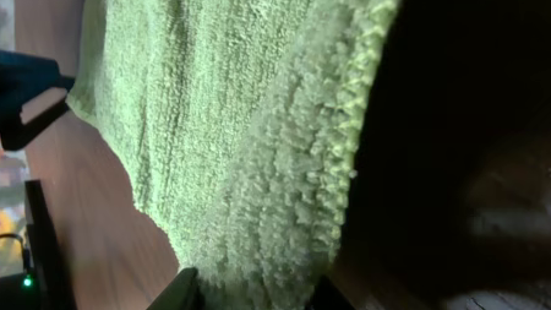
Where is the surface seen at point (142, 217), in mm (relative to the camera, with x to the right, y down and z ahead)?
(-75, 35, 219)

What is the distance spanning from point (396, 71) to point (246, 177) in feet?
0.129

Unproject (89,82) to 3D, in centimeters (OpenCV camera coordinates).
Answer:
(-13.0, -5.1, 26.9)

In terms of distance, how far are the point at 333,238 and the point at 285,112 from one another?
2.6cm

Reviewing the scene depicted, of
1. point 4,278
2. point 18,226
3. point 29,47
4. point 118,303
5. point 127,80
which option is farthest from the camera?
point 18,226

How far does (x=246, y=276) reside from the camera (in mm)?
81

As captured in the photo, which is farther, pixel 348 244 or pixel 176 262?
pixel 176 262

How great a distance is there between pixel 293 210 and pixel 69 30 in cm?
34.7

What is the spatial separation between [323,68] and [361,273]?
5.2cm

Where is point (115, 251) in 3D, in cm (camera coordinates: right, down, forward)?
(-11.1, 6.7, 26.8)

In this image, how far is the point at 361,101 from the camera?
0.245 ft

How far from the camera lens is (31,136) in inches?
11.43

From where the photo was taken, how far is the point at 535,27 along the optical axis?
0.219 feet

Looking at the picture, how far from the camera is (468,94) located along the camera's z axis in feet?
0.249

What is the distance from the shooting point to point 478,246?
76 millimetres

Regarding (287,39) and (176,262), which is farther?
(176,262)

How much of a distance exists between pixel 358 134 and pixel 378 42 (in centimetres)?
1.7

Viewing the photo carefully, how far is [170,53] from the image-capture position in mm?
156

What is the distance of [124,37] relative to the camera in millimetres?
210

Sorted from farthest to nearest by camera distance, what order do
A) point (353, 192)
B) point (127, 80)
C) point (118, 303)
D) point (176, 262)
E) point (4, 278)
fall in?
point (4, 278)
point (118, 303)
point (127, 80)
point (176, 262)
point (353, 192)

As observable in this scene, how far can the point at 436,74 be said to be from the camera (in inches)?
3.16

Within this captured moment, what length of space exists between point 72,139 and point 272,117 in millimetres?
337

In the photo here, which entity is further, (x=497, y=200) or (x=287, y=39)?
(x=287, y=39)
